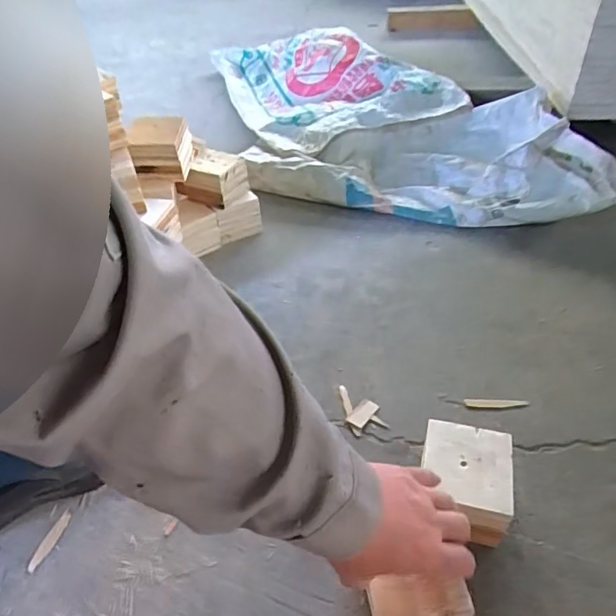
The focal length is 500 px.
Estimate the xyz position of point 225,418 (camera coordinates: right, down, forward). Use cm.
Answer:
(-5.0, 6.7, 30.5)

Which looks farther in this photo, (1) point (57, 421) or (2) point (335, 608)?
(2) point (335, 608)

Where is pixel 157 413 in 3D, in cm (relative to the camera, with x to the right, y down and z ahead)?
(-8.4, 5.9, 28.2)

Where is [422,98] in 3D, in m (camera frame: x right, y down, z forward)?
(0.344, -0.626, 1.506)

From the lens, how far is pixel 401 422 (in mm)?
684

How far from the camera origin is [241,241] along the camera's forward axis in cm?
104.3

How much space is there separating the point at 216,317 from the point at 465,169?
43.24 inches

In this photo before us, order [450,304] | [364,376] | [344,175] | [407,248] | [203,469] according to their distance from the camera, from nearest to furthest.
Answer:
[203,469]
[364,376]
[450,304]
[407,248]
[344,175]

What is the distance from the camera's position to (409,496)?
428 mm

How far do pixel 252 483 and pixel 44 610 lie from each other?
0.34 meters

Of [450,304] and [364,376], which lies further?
[450,304]

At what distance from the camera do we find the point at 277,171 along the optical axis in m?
1.18

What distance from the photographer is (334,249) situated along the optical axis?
1.02 m

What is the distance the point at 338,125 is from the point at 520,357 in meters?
0.82

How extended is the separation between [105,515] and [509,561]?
456 millimetres

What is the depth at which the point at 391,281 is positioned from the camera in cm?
92.8

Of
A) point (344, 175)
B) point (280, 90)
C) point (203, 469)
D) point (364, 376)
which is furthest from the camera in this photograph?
point (280, 90)

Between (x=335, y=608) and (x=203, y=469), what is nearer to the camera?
(x=203, y=469)

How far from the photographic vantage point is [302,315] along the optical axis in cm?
83.8

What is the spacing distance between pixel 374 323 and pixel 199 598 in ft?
1.55

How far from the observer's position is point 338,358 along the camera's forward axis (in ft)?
2.51

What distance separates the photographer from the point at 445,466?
1.771 feet

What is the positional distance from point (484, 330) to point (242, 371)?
0.61 metres
